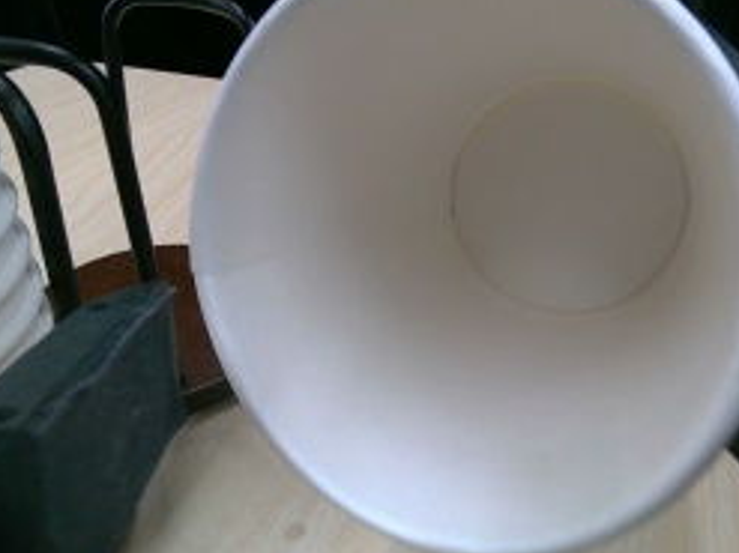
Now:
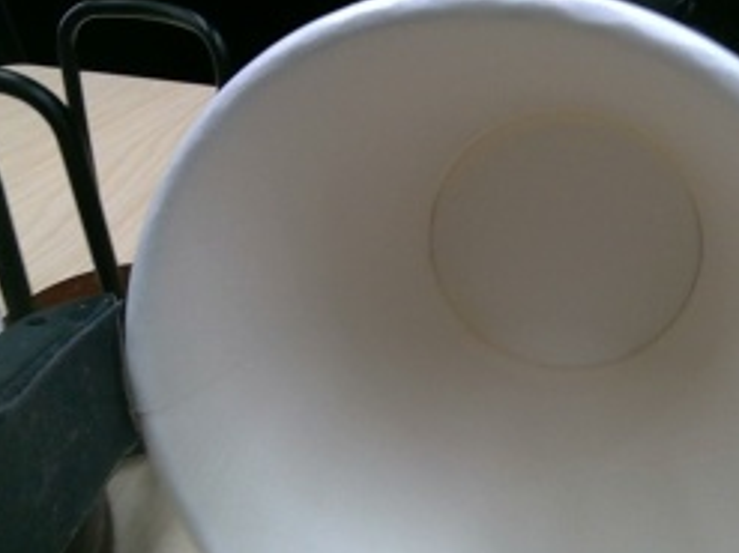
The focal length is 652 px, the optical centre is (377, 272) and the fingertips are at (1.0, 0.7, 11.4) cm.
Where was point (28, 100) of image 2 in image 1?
[72, 73]
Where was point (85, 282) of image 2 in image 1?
[119, 260]
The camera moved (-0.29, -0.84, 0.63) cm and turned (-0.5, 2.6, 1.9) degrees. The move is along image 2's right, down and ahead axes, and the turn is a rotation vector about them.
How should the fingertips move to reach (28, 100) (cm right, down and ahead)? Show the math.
In image 1: (72, 73)
Lens distortion: small
With the camera's turn undone = (72, 73) rotated by (0.5, -2.6, -1.9) degrees = (27, 73)
Disparity in y = 73 - 100 = -27 px
Pixels from centre = 73 - 272 = -199 px
Depth = (focal length * move down - pixels from centre * move ahead) / disparity = (652 * (-0.84) - (-199) * 0.63) / (-27) = (-547.68 - (-125.37)) / (-27) = -422.31 / (-27) = 15.6 cm
Right of the camera = (x - centre x) * depth / focal length = (28 - 377) * 15.6 / 652 = -8.4 cm
Down from the camera = (y - centre y) * depth / focal length = (100 - 272) * 15.6 / 652 = -4.1 cm
Offset = (right, down, depth) - fingertips = (-8.4, -4.1, 15.6) - (1.0, 0.7, 11.4) = (-9.4, -4.8, 4.2) cm
Would closing now pinch that exact spot? no
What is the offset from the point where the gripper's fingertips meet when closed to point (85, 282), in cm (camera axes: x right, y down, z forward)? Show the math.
In image 1: (119, 260)
Lens distortion: small
With the camera's turn undone = (119, 260) rotated by (0.5, -2.6, -1.9) degrees = (84, 263)
Disparity in y = 263 - 282 = -19 px
Pixels from centre = 263 - 272 = -9 px
Depth = (focal length * move down - pixels from centre * move ahead) / disparity = (652 * (-0.84) - (-9) * 0.63) / (-19) = (-547.68 - (-5.67)) / (-19) = -542.01 / (-19) = 28.5 cm
Right of the camera = (x - centre x) * depth / focal length = (85 - 377) * 28.5 / 652 = -12.8 cm
Down from the camera = (y - centre y) * depth / focal length = (282 - 272) * 28.5 / 652 = 0.4 cm
Offset = (right, down, depth) - fingertips = (-12.8, 0.4, 28.5) - (1.0, 0.7, 11.4) = (-13.8, -0.3, 17.1) cm
Would closing now pinch that exact spot? no
